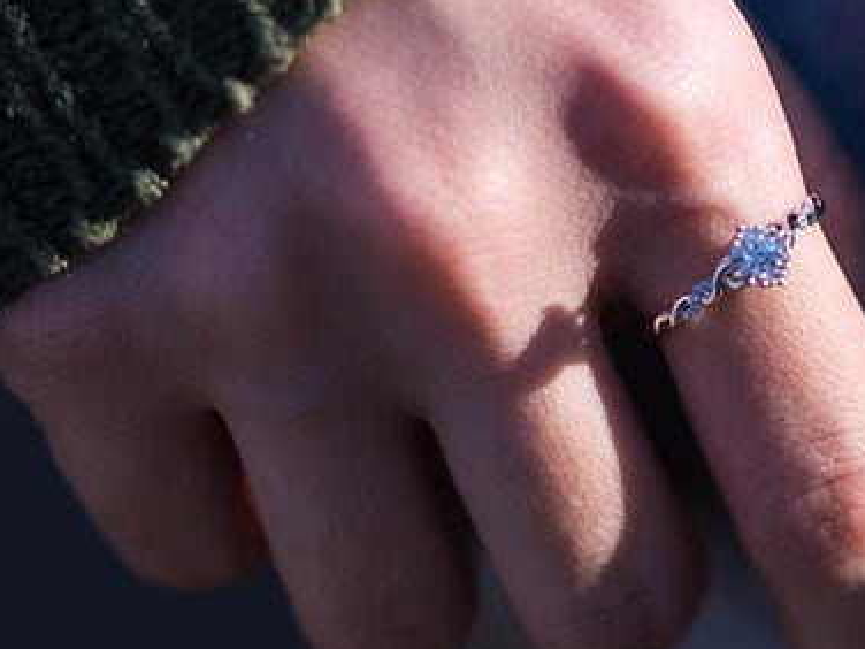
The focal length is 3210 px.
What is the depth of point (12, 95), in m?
0.287
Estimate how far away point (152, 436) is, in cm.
29.7
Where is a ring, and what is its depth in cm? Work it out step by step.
Location: (746, 263)
Edges: (654, 332), (822, 203)
Apparent size = √((822 − 654)² + (332 − 203)²) = 212 px
Physical size ≈ 1.9 cm
Depth = focal length × physical size / apparent size = 3210 × 1.9 / 212 = 28.8 cm
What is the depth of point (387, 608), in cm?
30.3
